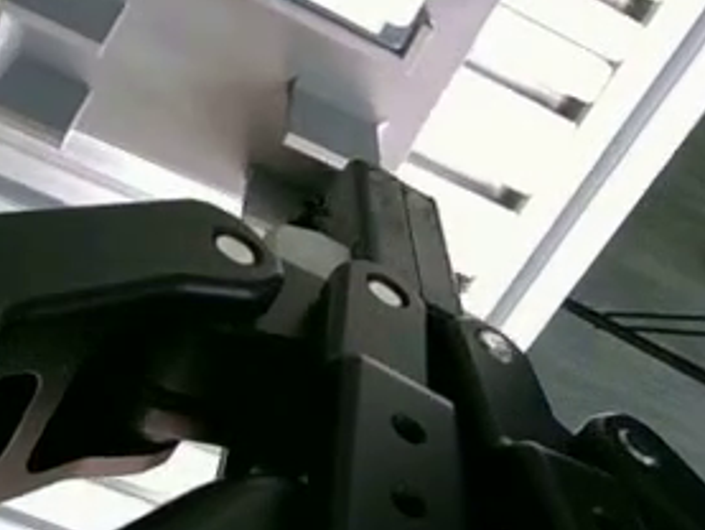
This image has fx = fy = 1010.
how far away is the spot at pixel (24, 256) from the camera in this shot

Around 0.093 metres.

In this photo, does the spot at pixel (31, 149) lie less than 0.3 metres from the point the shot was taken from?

No

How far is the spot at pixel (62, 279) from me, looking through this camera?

That's 0.093 metres.

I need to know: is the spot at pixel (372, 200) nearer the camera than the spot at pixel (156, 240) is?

No

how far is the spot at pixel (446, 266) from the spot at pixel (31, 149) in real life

About 0.255 metres apart.

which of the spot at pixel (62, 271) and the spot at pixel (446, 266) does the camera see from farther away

The spot at pixel (446, 266), it's more distant.

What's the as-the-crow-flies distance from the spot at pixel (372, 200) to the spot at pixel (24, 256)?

About 0.069 metres, straight-line.

